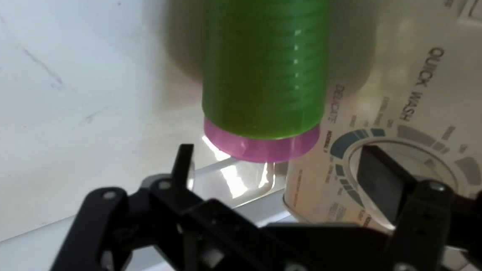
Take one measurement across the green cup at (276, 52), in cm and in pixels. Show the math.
True size ≈ 6.4 cm
Edges: (206, 50), (327, 55)
Apparent size = √((327 − 206)² + (55 − 50)²) = 121 px
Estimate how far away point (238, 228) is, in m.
0.085
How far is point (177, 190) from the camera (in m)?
0.112
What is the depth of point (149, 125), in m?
0.225
